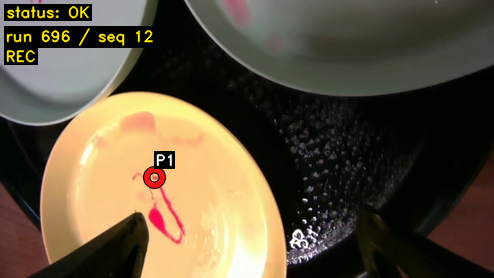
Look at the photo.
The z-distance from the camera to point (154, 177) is 17.2 cm.
